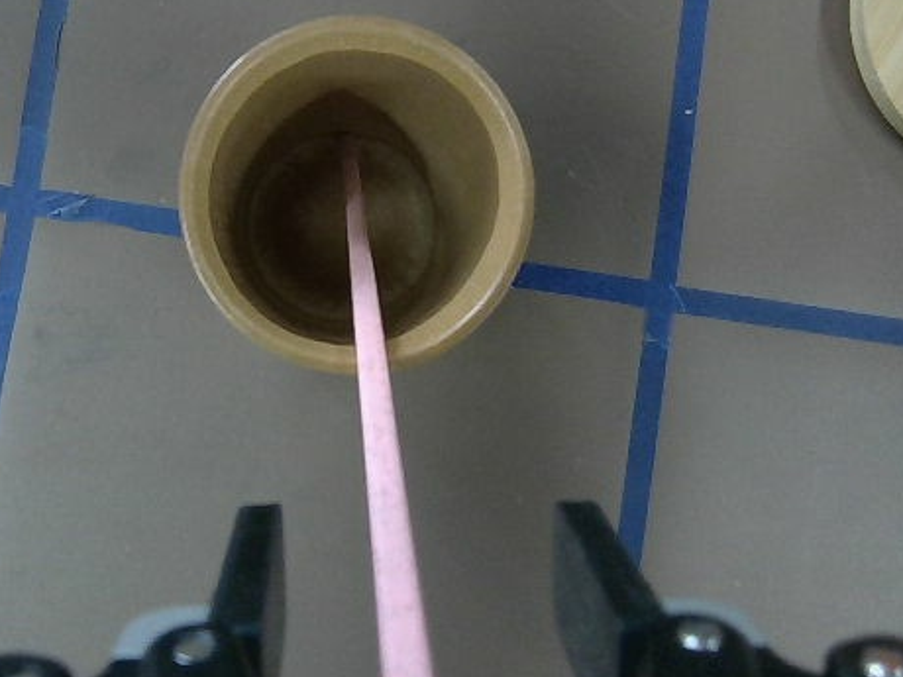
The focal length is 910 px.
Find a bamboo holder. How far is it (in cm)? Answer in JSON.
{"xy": [515, 216], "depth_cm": 21.0}
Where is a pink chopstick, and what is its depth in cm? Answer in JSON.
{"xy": [375, 405], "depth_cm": 18.4}
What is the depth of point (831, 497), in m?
0.333
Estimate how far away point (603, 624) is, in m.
0.126
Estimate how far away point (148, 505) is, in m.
0.326
